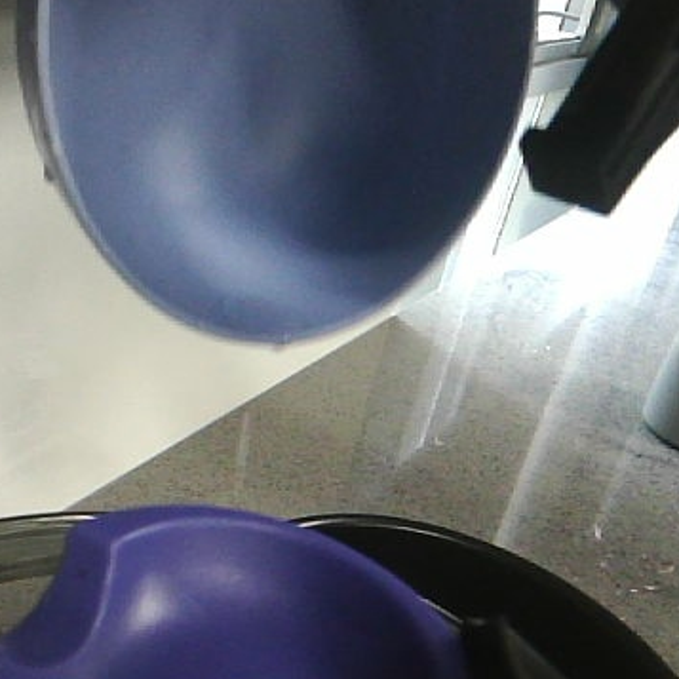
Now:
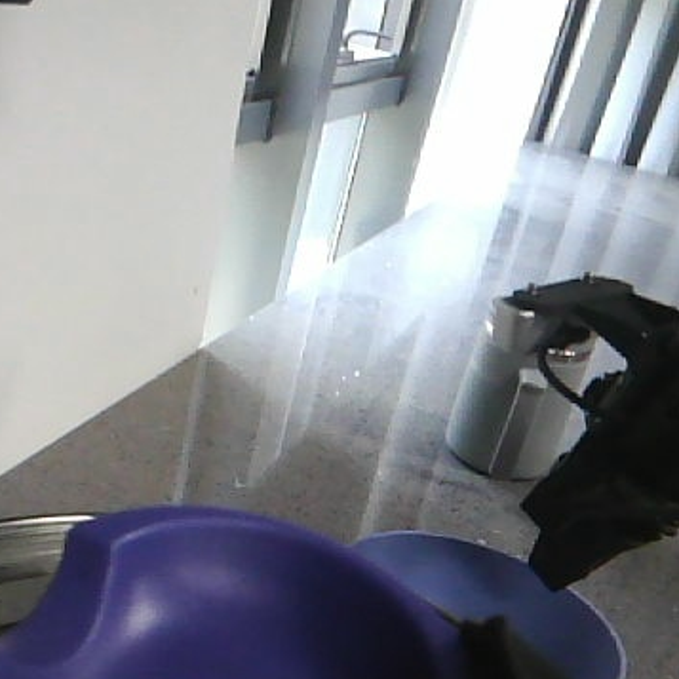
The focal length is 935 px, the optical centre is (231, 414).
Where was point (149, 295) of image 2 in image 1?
hidden
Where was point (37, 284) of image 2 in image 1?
hidden
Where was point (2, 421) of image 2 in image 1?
[230, 365]
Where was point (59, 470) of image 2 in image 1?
[274, 416]
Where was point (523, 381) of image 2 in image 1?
out of view
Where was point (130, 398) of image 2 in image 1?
[331, 356]
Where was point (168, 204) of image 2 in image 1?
hidden
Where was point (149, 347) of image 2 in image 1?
hidden
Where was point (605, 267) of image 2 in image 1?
out of view
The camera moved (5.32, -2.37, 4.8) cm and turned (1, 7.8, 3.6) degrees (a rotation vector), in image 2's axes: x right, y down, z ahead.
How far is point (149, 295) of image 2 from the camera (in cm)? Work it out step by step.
In image 1: hidden, so can't triangulate
Depth ≈ 70.8 cm
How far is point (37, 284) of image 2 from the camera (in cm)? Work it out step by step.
In image 1: hidden, so can't triangulate
Depth ≈ 56.0 cm
